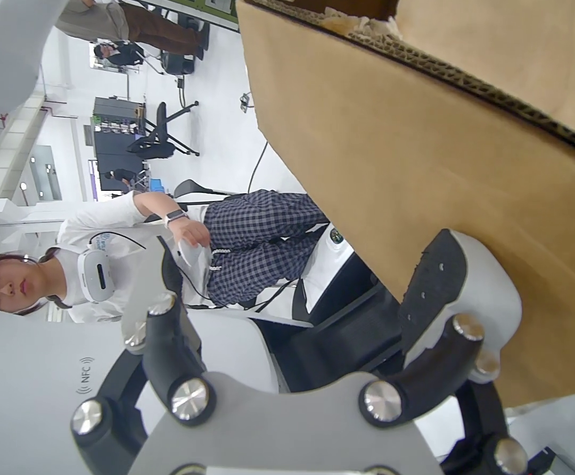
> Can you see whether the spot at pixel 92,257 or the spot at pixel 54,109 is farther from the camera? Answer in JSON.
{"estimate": "spot at pixel 54,109"}
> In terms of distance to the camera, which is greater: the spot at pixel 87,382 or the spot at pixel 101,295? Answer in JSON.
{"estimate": "spot at pixel 101,295"}
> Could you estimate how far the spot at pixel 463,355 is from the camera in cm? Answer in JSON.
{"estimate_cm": 6.3}
